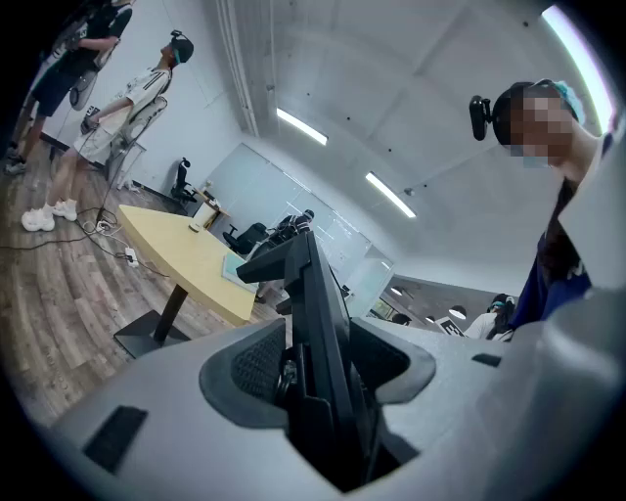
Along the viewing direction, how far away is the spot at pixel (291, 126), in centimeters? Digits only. 292.4
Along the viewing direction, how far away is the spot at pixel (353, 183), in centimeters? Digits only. 366.2
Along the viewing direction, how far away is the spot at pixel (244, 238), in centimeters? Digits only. 284.5
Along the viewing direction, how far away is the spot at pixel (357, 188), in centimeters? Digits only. 366.3
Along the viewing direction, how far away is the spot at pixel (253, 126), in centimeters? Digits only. 290.9
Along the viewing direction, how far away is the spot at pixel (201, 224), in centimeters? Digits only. 67.6
